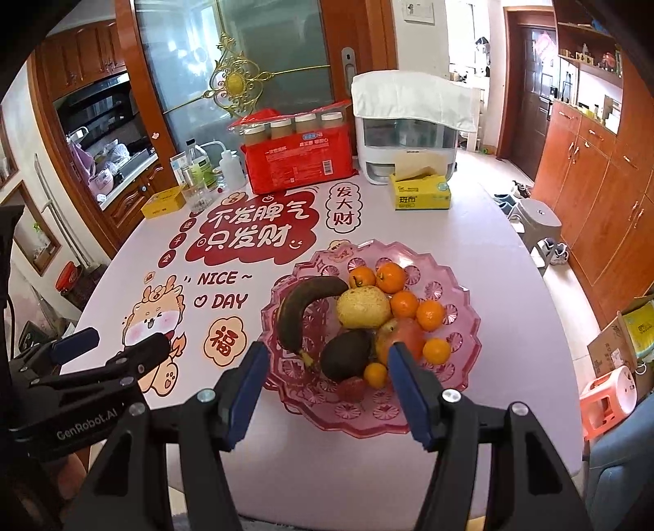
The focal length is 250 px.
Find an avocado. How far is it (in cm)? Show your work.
Position in the image: (343, 358)
Endpoints: (320, 363), (370, 349)
Span in the image = √((370 − 320)² + (363 − 349)²) = 52 px
True span ≈ 6.3 cm
Depth = focal length × true span / span in the image = 250 × 6.3 / 52 = 30.3 cm
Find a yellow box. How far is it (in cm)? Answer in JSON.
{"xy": [425, 192], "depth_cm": 49.2}
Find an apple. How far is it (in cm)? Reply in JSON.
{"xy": [405, 331], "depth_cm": 28.5}
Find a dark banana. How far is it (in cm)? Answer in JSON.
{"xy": [316, 288], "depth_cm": 33.9}
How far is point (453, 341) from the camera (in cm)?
28.1
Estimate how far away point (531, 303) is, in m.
0.337
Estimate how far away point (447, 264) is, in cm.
42.0
